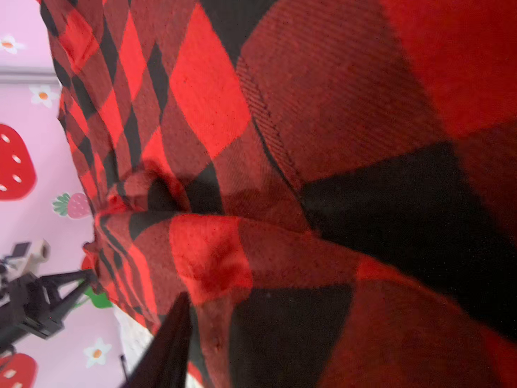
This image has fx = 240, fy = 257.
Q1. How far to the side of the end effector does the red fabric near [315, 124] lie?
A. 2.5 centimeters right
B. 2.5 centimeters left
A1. A

